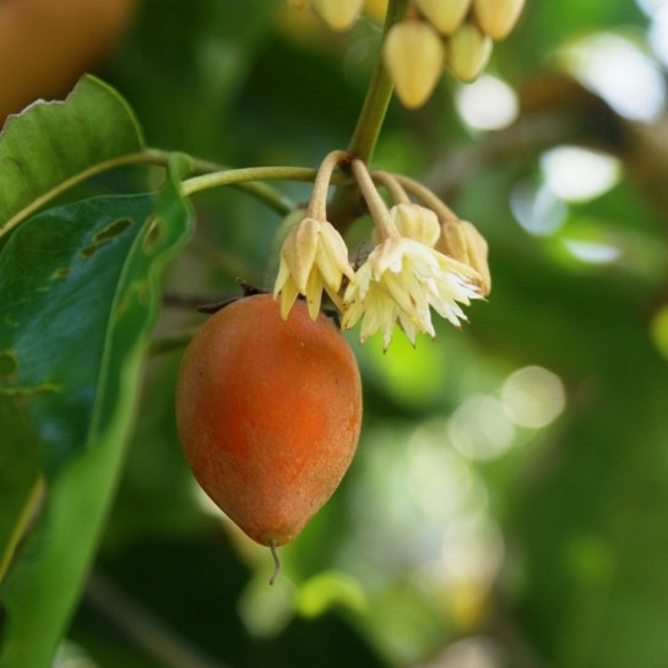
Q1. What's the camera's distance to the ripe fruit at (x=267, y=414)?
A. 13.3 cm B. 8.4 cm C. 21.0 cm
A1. C.

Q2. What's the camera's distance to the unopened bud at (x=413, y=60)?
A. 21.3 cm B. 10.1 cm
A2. A.

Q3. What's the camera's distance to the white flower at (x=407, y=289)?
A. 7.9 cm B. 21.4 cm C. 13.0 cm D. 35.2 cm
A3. B.

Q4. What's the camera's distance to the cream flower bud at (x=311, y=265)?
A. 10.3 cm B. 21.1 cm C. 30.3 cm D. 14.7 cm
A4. B.

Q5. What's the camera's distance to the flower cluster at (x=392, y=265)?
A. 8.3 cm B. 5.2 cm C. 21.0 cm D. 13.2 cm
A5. C.

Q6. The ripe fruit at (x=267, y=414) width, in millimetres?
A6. 20 mm

